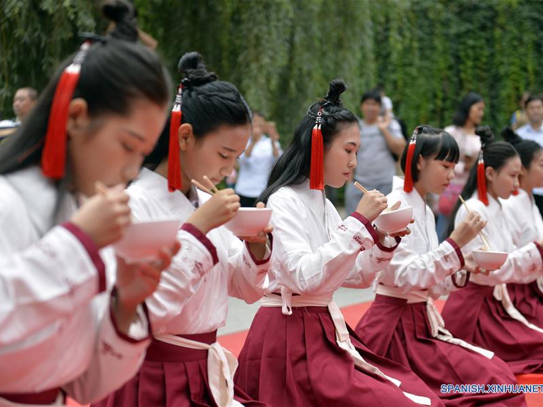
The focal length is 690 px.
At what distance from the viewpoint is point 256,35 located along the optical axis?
6.18 m

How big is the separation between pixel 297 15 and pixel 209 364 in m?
5.20

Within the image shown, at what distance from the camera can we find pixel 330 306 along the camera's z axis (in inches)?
98.2

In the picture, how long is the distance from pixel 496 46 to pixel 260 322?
9296 mm

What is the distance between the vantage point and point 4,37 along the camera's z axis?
212 inches

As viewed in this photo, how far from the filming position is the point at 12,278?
45.1 inches

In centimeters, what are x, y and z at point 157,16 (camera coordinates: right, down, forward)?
(-107, -176, 649)

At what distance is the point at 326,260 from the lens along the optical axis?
227cm

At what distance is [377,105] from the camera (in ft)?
19.9

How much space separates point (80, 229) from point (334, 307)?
4.84 ft

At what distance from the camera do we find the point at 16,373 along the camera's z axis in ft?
4.20

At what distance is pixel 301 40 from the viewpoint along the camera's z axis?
658 centimetres

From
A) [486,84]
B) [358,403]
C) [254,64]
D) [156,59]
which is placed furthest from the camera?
[486,84]

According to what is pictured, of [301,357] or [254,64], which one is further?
[254,64]

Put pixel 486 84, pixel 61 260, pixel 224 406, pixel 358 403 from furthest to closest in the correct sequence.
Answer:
1. pixel 486 84
2. pixel 358 403
3. pixel 224 406
4. pixel 61 260

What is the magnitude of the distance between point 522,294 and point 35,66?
4315mm

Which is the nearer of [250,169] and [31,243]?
[31,243]

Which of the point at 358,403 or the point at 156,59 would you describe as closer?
the point at 156,59

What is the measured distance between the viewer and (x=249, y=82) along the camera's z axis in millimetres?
6133

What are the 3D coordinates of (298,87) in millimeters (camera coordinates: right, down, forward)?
(265, -1140, 6800)

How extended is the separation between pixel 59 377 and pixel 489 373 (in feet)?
6.74

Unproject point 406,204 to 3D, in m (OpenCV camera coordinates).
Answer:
(0.61, 0.00, 3.11)

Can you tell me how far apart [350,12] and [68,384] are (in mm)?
6009
